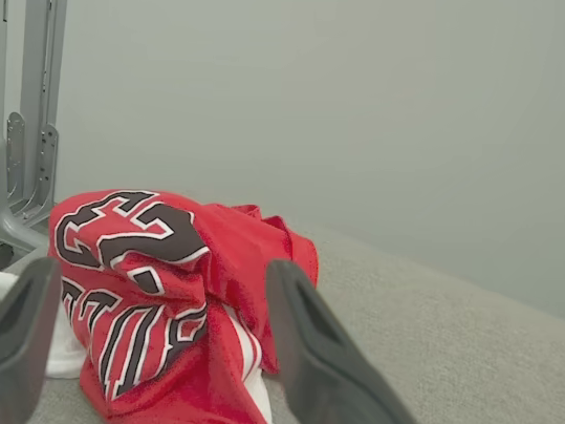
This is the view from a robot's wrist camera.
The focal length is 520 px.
In the real scene, pixel (155, 234) and pixel (359, 175) are separated by 0.62 meters, point to point.
Measured from the camera, pixel (19, 67) is 0.78 meters away.
Looking through the camera, pixel (370, 407) is about 0.08 meters away.
